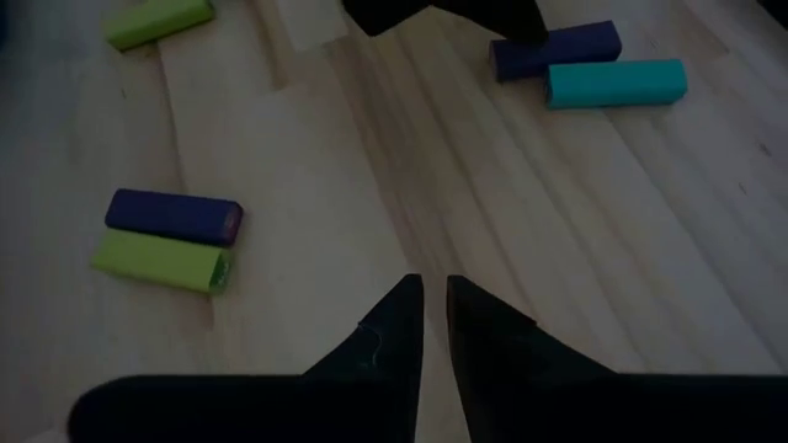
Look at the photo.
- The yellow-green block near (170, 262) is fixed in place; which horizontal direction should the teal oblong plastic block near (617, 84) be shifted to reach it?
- Left.
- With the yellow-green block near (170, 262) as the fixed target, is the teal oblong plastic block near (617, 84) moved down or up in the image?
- Down.
